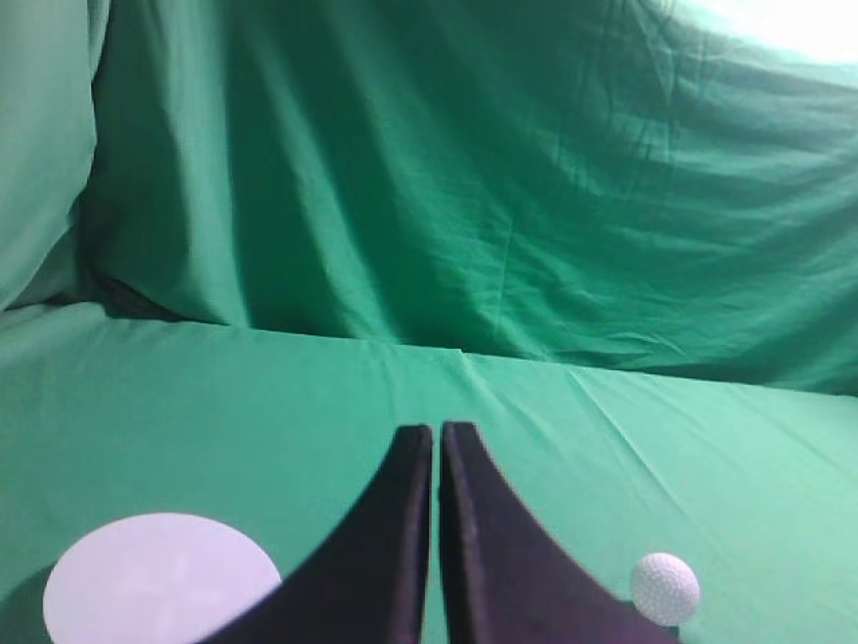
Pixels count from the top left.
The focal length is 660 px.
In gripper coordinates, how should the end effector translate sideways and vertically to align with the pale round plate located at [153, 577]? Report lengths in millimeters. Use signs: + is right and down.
(-150, 192)
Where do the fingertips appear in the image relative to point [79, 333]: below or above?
below
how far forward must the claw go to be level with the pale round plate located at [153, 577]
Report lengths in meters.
0.175
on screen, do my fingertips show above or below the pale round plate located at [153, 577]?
above
